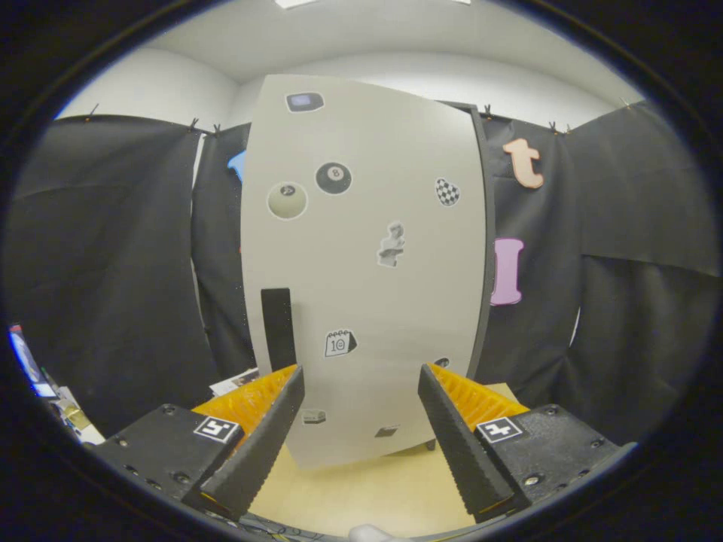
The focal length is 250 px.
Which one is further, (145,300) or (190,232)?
(190,232)

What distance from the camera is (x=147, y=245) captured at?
2.580 ft

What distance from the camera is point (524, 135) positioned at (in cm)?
75.5

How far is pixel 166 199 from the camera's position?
844 mm

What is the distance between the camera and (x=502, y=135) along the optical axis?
786mm

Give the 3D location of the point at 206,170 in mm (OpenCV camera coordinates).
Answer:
(-791, -608, 992)

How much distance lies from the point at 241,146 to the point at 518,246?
4.414ft

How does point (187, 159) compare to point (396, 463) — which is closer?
point (396, 463)

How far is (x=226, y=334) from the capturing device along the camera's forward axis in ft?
3.440

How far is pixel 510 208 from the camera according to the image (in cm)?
80.7

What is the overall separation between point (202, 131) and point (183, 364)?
4.651 feet

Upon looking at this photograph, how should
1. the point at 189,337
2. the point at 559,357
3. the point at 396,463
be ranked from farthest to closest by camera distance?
the point at 189,337 > the point at 559,357 > the point at 396,463

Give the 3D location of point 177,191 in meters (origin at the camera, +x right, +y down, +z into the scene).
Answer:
(-0.883, -0.455, 0.889)

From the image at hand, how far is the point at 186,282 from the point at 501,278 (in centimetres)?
137.4

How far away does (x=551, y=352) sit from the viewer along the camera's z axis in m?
0.786

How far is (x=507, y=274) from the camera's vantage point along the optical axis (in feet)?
2.709

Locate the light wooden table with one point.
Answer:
[387,490]

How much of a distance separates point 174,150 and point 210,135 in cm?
25.8
